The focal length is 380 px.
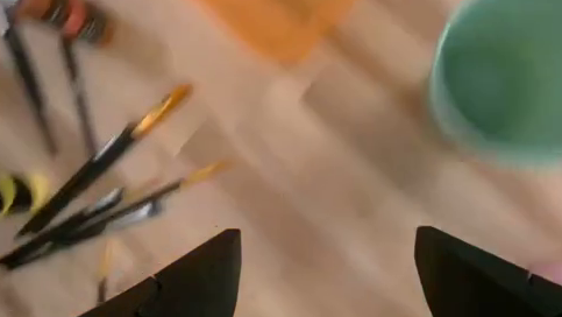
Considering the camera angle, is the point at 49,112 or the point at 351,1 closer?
the point at 351,1

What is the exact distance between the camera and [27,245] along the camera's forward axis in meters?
0.320

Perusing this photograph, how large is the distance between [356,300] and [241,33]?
214 mm

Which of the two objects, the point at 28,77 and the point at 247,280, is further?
the point at 28,77

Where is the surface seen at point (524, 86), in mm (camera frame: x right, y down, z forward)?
(145, -43, 218)

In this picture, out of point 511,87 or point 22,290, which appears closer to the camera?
point 511,87

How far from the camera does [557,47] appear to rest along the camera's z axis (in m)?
0.188

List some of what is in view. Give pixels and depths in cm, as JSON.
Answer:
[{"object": "light green cup", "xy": [543, 65], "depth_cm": 20.6}]

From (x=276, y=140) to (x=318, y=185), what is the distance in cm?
4.5

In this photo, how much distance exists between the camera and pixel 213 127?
0.290 metres

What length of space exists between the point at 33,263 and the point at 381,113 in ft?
1.014

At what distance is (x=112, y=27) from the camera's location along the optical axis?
0.302 meters

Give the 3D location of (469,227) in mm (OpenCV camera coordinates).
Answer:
(133, 49, 256)

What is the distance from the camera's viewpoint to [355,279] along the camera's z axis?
27.2 centimetres

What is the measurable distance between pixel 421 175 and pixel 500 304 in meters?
0.205

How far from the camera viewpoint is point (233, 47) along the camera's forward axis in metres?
0.285

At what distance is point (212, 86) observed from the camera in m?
0.289

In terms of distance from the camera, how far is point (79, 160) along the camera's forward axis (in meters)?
0.311
